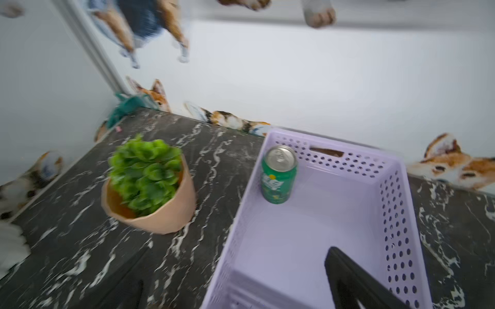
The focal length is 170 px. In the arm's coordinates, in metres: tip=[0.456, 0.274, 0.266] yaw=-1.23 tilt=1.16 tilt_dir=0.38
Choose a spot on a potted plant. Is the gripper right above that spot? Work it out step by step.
Potted plant: pixel (148, 194)
Spot straight below the gripper: (252, 292)
Offset right in the image ≈ -0.156 m
Offset up in the image ≈ 0.107 m
Image right, in the arm's axes = (cos(yaw), sin(yaw)) = (cos(-1.23), sin(-1.23)) = (0.334, -0.942)
Image up, in the arm's axes = (-sin(yaw), cos(yaw)) = (0.942, 0.334)
Move = offset right × image right + offset up × image up = -0.156 × (0.334, -0.942) + 0.107 × (0.942, 0.334) = (0.049, 0.183) m
New position = tip + move = (0.456, 0.274) + (0.049, 0.183) = (0.505, 0.457) m
Distance to move = √(0.049² + 0.183²) = 0.189 m
Lined up (within 0.02 m)? 0.189 ≥ 0.02, so no
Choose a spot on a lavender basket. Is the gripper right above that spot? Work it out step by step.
Lavender basket: pixel (348, 208)
Spot straight below the gripper: (252, 292)
Offset right in the image ≈ 0.201 m
Offset up in the image ≈ 0.131 m
Image right, in the arm's axes = (cos(yaw), sin(yaw)) = (cos(-1.23), sin(-1.23)) = (0.334, -0.942)
Image up, in the arm's axes = (-sin(yaw), cos(yaw)) = (0.942, 0.334)
Move = offset right × image right + offset up × image up = 0.201 × (0.334, -0.942) + 0.131 × (0.942, 0.334) = (0.191, -0.146) m
New position = tip + move = (0.456, 0.274) + (0.191, -0.146) = (0.647, 0.128) m
Distance to move = √(0.191² + (-0.146)²) = 0.240 m
Lined up (within 0.02 m)? 0.240 ≥ 0.02, so no
